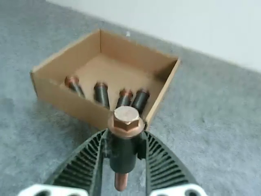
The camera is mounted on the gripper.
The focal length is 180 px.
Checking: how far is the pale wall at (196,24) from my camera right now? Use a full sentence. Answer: The image puts the pale wall at (196,24) at a depth of 40.0 centimetres.
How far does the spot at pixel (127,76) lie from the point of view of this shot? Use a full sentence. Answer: The distance between the lens and the spot at pixel (127,76) is 31.8 centimetres.
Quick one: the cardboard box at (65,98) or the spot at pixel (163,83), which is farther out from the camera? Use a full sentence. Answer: Between the spot at pixel (163,83) and the cardboard box at (65,98), the one lying at greater depth is the spot at pixel (163,83).
